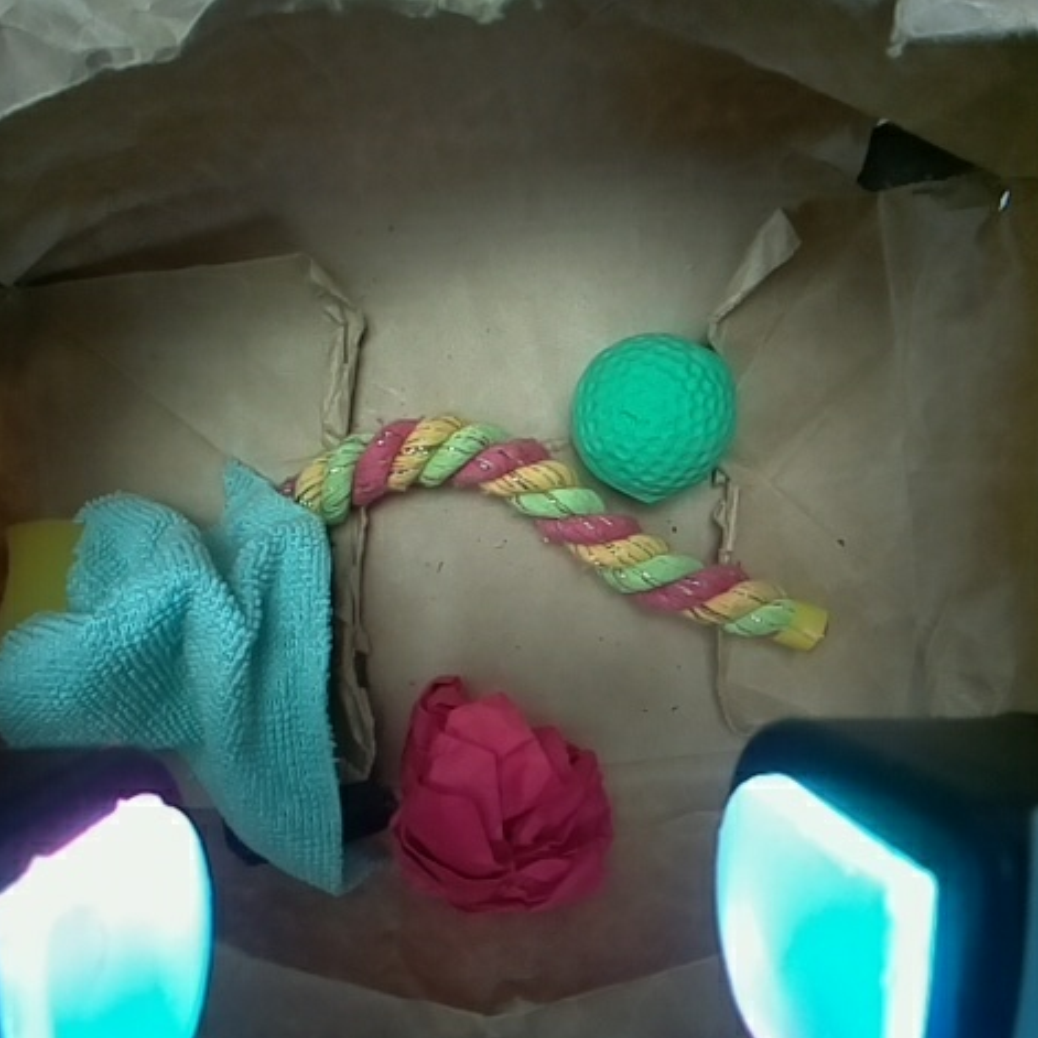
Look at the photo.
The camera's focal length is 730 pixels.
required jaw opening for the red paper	0.056 m
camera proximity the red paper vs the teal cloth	the teal cloth
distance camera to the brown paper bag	0.195 m
